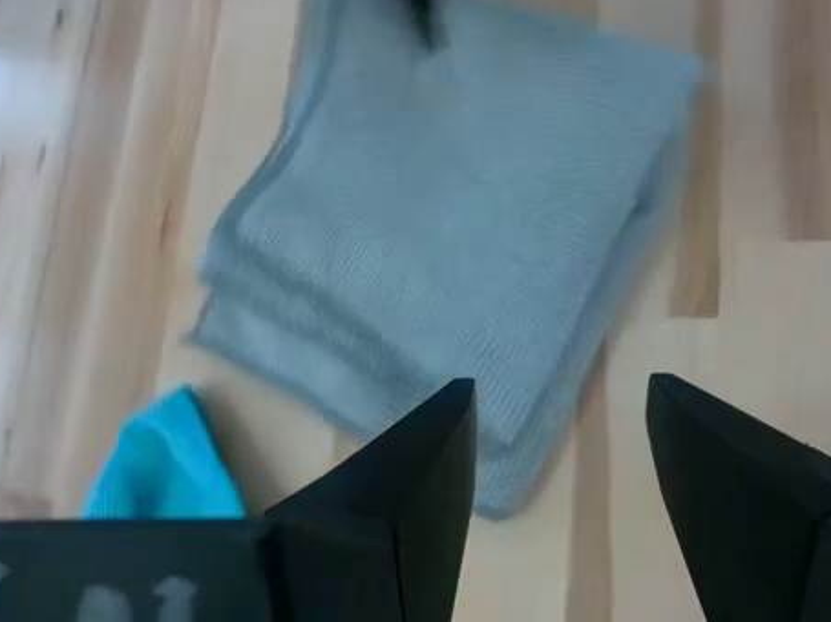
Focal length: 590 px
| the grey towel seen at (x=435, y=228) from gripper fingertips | 12.4 centimeters |
